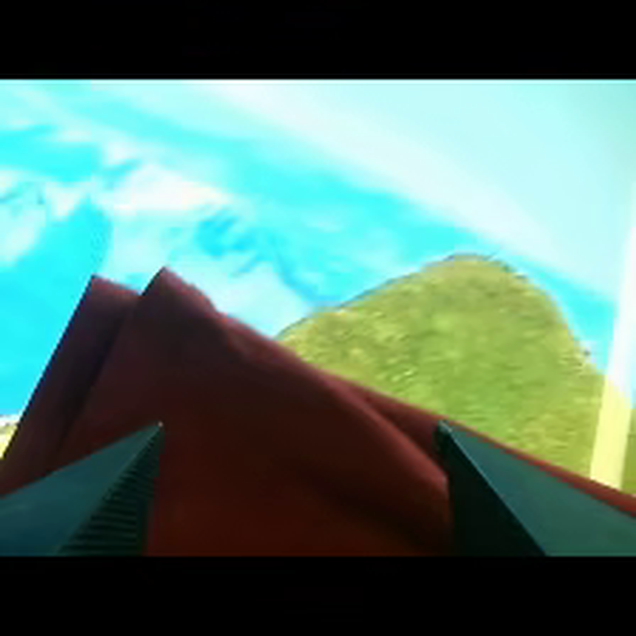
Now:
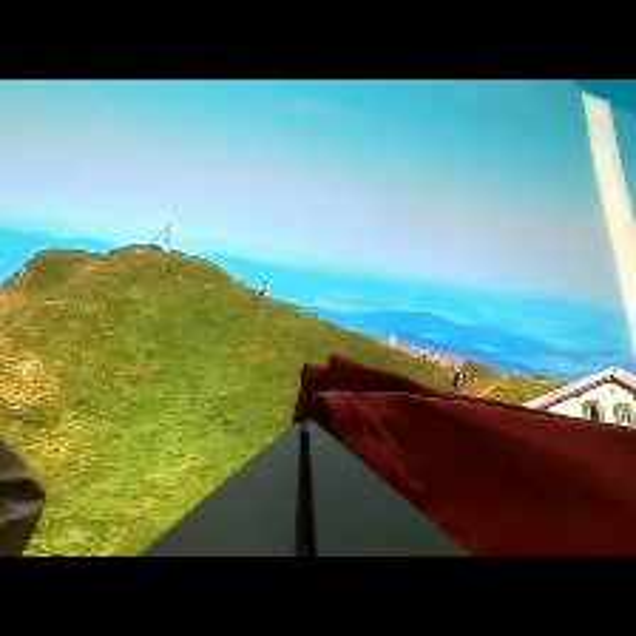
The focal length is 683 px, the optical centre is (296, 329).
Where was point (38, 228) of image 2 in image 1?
out of view
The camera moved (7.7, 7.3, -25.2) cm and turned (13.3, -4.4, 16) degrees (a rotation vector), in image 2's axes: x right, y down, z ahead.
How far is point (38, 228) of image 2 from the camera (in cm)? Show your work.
In image 1: out of view, so can't triangulate
Estimated depth ~ 55.7 cm
